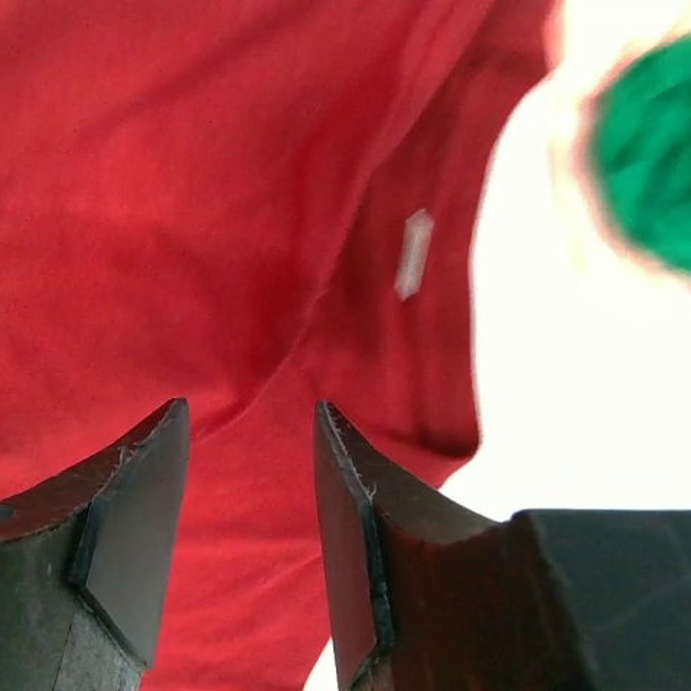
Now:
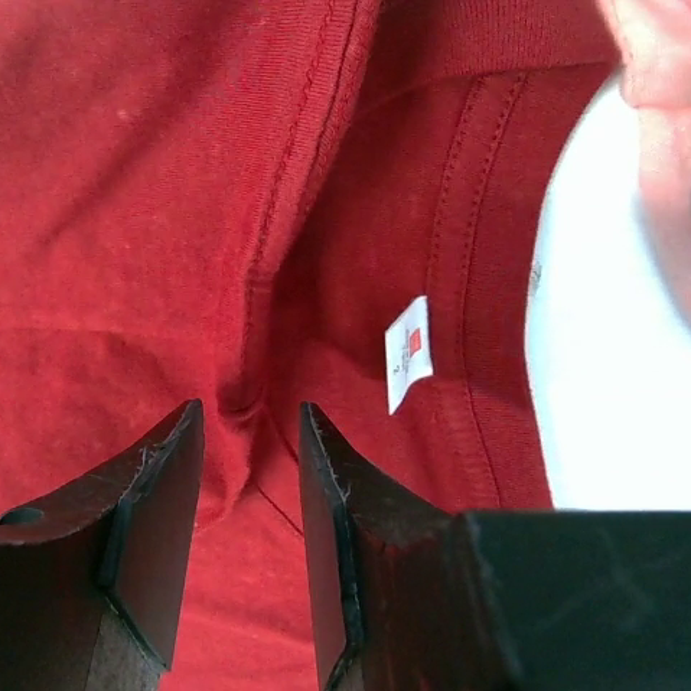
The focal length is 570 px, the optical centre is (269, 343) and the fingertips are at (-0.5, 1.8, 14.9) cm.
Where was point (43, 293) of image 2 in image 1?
[85, 186]
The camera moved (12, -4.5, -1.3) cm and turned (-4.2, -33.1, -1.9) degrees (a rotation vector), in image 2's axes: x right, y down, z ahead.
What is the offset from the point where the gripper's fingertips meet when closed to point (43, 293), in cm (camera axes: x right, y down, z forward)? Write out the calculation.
Same point in image 1: (85, 186)
Lens distortion: small
With the camera's turn undone = (85, 186) rotated by (4.2, 33.1, 1.9) degrees = (430, 141)
Disparity in x = 430 - 43 = 387 px
Pixels from centre = 430 - 269 = 161 px
Depth = (focal length × move right - pixels from centre × move ahead) / disparity = (570 × 12 - 161 × (-1.3)) / 387 = (6840 - (-209.3)) / 387 = 7049.3 / 387 = 18.2 cm
Right of the camera = (x - centre x) × depth / focal length = (43 - 269) × 18.2 / 570 = -7.2 cm
Down from the camera = (y - centre y) × depth / focal length = (293 - 343) × 18.2 / 570 = -1.6 cm
From the fingertips = (right, down, depth) - fingertips = (-7.2, -1.6, 18.2) - (-0.5, 1.8, 14.9) = (-6.7, -3.4, 3.3) cm
Is that point where the fingertips would close? no
